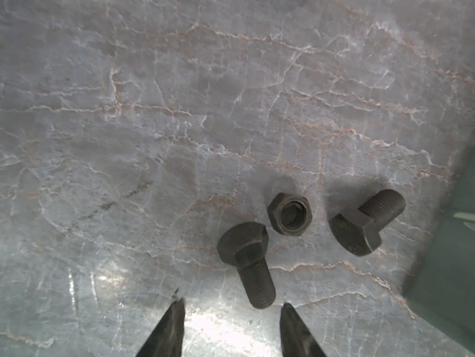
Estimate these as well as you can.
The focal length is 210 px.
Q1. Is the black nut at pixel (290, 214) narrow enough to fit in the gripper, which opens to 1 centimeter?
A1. no

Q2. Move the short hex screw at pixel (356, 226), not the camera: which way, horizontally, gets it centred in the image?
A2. left

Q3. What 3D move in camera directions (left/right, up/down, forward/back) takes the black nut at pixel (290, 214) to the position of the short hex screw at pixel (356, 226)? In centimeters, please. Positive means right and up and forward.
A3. 3.2, -0.5, -0.7

